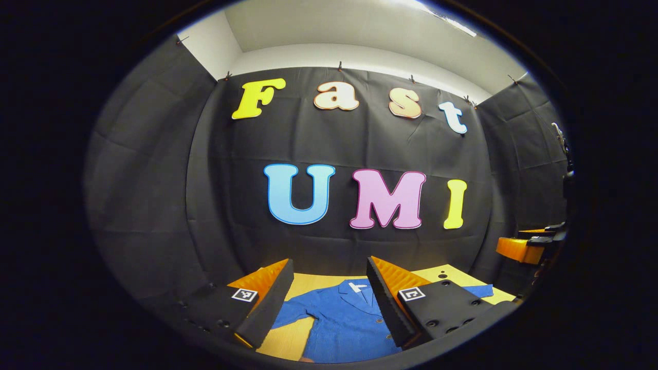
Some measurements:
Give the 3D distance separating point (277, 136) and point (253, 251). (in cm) 68 centimeters or so.
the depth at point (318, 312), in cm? Roughly 41 centimeters.
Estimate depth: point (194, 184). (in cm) About 64 centimeters.
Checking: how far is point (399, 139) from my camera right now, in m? Roughly 0.73 meters from the viewpoint.
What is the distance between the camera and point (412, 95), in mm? About 746 millimeters.
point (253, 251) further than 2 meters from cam nope
